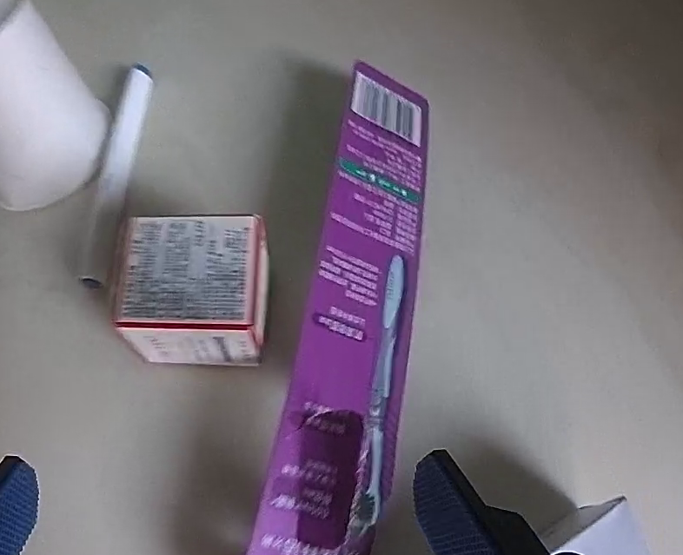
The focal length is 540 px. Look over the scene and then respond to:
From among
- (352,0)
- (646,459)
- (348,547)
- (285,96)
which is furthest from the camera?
(352,0)

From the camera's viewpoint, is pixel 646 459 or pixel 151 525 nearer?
pixel 151 525

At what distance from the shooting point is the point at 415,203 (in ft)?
0.683

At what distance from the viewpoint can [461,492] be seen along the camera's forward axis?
3.85 inches

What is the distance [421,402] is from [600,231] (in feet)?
0.384

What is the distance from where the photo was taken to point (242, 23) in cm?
26.7

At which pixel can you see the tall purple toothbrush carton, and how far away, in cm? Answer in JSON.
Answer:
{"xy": [350, 364], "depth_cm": 17.1}

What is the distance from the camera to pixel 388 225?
197mm

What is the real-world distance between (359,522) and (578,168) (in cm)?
18.6

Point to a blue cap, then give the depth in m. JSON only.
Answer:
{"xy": [144, 70], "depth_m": 0.241}

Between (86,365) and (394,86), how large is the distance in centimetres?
17.5

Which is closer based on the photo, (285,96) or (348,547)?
(348,547)

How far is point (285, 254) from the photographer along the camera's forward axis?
206mm

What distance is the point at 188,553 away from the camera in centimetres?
15.7

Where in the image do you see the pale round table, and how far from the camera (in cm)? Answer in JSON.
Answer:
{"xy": [611, 277], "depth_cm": 21.2}

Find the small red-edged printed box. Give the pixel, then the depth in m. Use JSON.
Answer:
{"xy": [194, 286], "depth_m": 0.154}

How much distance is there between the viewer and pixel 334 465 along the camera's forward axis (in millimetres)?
150

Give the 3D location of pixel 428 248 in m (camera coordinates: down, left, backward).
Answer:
(-0.012, -0.035, -0.211)

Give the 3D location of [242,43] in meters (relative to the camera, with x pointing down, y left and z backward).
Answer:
(-0.124, 0.047, -0.259)

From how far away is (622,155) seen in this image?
0.243m

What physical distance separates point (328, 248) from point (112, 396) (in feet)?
0.310
